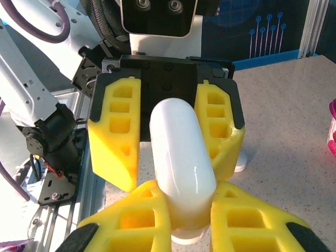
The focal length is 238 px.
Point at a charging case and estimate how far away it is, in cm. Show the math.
Location: (178, 143)
Opposite edges: (164, 99), (201, 235)
Span in the image = sqrt((201 - 164)^2 + (235 - 99)^2) = 141 px
True span: about 5.8 cm
Depth = focal length * true span / span in the image = 238 * 5.8 / 141 = 9.8 cm
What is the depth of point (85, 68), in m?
0.26
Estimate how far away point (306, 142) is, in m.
0.51
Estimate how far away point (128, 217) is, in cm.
7.0
